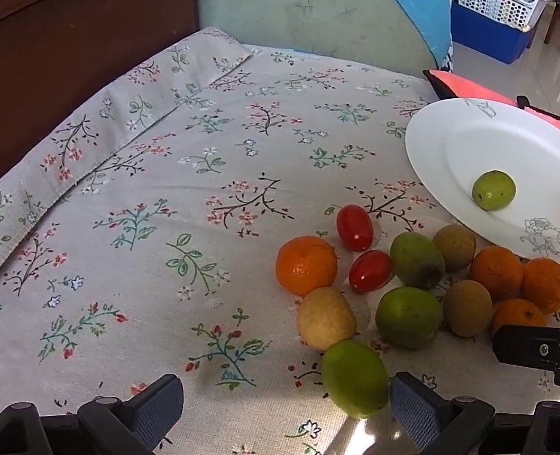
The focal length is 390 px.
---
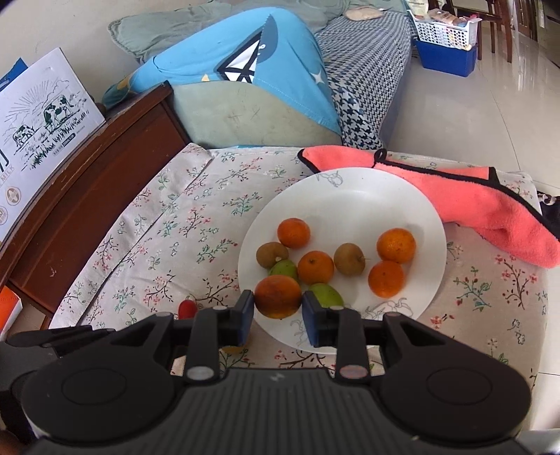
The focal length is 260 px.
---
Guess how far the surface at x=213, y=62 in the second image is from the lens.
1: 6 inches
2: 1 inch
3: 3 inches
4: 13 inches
4

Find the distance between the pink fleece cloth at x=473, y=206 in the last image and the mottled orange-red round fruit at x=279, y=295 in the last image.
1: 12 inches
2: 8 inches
2

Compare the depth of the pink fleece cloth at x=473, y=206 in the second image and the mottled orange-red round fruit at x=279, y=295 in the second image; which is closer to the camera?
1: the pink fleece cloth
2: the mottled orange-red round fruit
2

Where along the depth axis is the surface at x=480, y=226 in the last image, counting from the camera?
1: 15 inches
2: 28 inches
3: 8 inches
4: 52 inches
3

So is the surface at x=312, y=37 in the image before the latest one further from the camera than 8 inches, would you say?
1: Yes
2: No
1

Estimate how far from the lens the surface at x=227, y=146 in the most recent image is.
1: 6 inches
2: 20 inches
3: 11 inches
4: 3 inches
2

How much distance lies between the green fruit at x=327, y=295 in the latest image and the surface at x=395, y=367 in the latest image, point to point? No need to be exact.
6 inches

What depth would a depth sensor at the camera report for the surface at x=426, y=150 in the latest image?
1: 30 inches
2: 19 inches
1

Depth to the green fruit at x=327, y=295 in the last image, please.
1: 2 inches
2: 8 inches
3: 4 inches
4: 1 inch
2

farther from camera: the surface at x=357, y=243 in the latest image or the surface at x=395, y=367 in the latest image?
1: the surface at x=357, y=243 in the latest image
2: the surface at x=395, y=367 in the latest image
1

